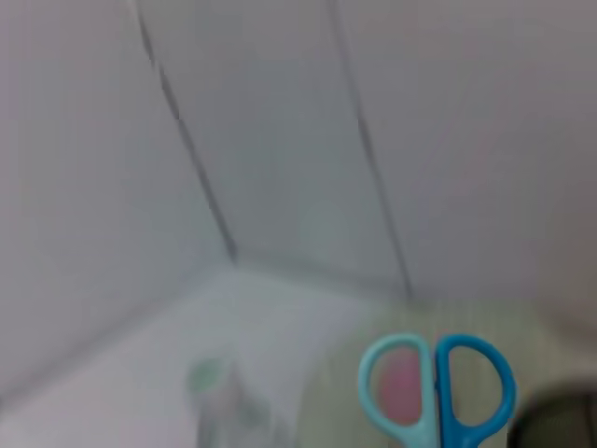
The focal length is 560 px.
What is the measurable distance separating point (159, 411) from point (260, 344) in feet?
0.410

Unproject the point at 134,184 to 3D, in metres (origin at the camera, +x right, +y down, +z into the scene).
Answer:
(-0.257, -0.062, 0.859)

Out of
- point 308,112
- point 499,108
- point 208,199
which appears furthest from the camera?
point 208,199

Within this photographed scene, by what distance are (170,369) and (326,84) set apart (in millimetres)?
367

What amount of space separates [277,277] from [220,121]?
0.241m

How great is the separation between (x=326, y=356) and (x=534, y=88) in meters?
0.311

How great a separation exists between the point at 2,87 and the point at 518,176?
632 mm

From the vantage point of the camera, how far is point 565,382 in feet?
1.467

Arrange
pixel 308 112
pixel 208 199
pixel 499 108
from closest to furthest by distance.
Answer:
pixel 499 108, pixel 308 112, pixel 208 199

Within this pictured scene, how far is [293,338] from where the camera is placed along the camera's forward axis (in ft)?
2.040

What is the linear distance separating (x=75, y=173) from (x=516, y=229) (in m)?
0.593

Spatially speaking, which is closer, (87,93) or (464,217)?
(464,217)

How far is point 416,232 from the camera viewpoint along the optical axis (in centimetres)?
63.1

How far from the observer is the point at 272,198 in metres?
0.816

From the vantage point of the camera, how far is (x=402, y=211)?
62.9 centimetres

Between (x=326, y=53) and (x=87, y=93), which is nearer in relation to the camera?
(x=326, y=53)

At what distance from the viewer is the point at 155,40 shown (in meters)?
0.824

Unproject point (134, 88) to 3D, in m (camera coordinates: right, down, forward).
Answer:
(-0.249, -0.201, 0.833)

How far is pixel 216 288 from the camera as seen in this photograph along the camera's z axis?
78.7 cm

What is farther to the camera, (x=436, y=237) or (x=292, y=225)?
(x=292, y=225)

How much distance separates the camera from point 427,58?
50.5cm

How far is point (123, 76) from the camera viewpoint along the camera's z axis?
81.9 centimetres

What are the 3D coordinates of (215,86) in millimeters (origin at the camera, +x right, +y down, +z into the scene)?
(-121, -189, 771)
